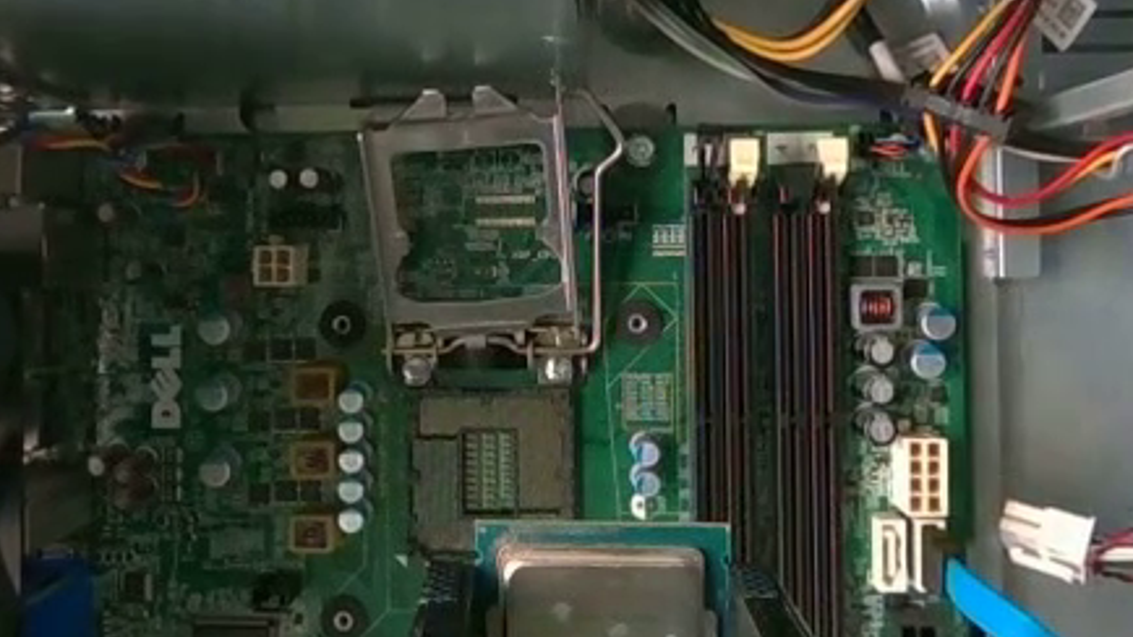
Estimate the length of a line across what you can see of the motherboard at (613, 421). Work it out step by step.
True size ≈ 22.2 cm
Opposite edges: (91, 437), (963, 411)
Size in the image = √((963 − 91)² + (437 − 411)²) = 872 px
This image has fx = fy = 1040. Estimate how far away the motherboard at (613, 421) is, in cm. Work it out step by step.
Distance from the camera = focal length × true size ÷ size in the image = 1040 × 22.2 ÷ 872 = 26.5 cm
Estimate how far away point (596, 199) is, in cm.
24.8
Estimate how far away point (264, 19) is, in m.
0.176
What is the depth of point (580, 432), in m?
0.261
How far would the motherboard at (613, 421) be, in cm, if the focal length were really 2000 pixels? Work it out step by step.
Distance from the camera = focal length × true size ÷ size in the image = 2000 × 22.2 ÷ 872 = 50.9 cm
